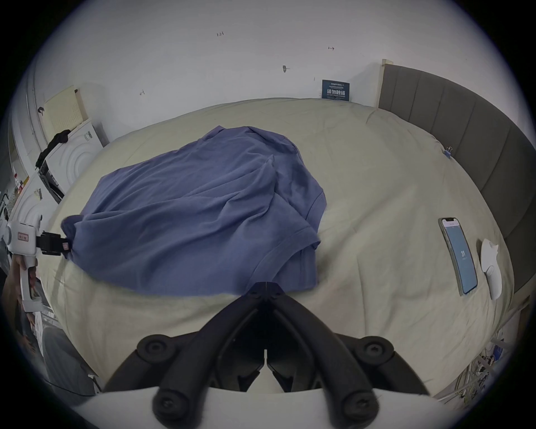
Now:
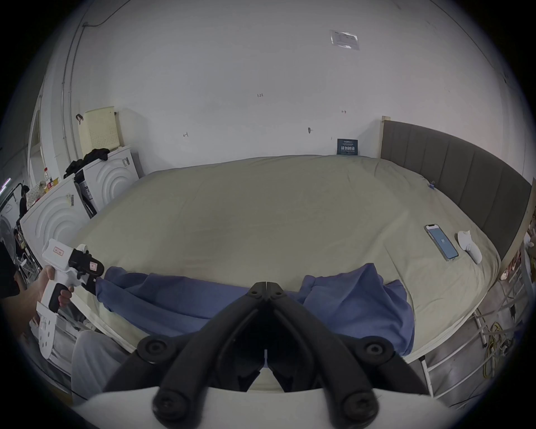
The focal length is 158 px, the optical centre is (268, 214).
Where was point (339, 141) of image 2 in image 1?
[325, 82]
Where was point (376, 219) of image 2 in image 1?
[356, 194]
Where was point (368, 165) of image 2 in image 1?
[360, 111]
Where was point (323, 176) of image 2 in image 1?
[286, 119]
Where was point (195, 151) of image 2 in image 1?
[153, 108]
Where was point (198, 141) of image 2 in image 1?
[155, 96]
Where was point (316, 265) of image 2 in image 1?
[193, 292]
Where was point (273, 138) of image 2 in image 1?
[238, 80]
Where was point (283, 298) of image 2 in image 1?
on the gripper
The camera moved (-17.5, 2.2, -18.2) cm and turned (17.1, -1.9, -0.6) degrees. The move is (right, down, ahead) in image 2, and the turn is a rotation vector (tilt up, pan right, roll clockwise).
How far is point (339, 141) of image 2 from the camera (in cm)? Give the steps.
In image 1: (325, 82)
Lens distortion: too large to triangulate
Estimated depth ~ 103.8 cm
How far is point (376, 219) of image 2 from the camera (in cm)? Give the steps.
In image 1: (356, 194)
Lens distortion: too large to triangulate
Estimated depth ~ 39.1 cm
